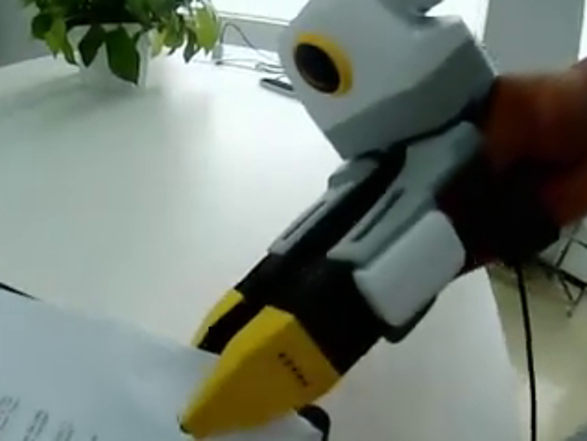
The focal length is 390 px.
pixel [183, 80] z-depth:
767mm
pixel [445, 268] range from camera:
106mm
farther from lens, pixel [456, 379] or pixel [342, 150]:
pixel [456, 379]
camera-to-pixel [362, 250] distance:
112mm
